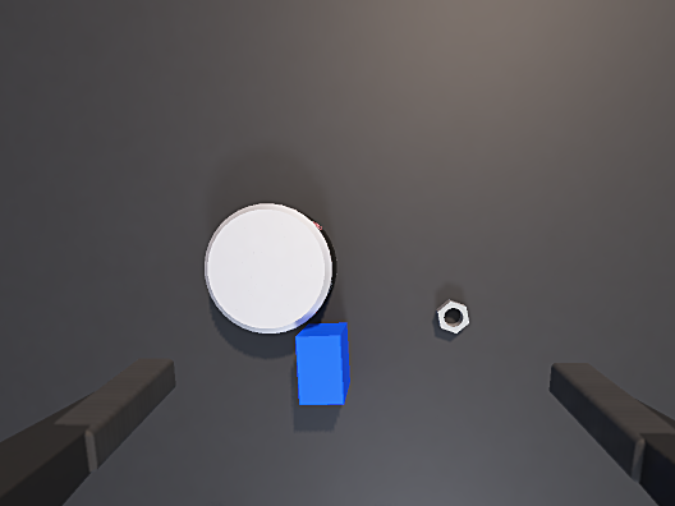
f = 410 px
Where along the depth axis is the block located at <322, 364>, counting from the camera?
25.1 cm.

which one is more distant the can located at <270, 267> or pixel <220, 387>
Pixel <220, 387>.

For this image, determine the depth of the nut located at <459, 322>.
27.8 cm.

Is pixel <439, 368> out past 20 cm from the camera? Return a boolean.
True

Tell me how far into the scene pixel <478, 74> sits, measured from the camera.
27.9 cm.

